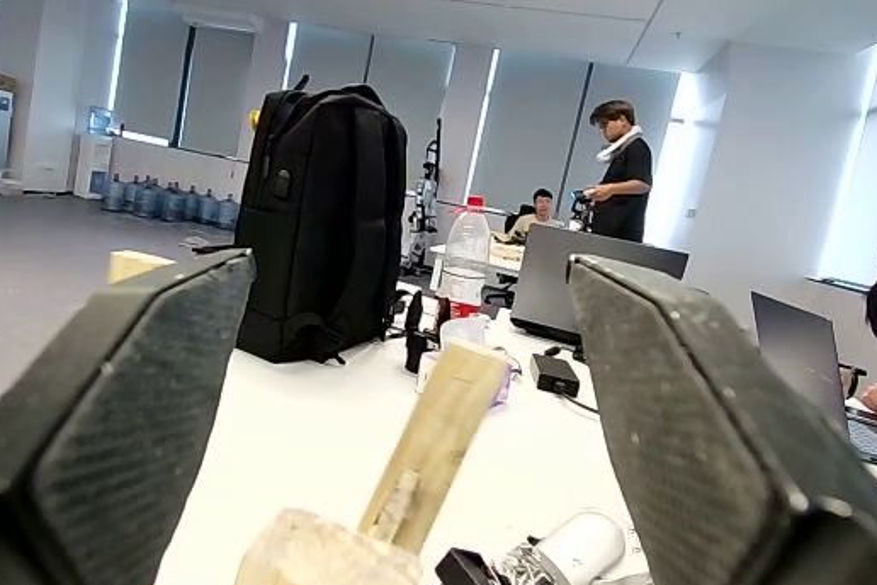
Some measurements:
1. How wide is the backpack at pixel [323, 194] from the gripper's point of view? Roughly is fine. Don't use digits.
two hundred fifty-three millimetres
2. How long is the backpack at pixel [323, 194] in actual size? Roughly is fine. Don't use digits.
four hundred fourteen millimetres
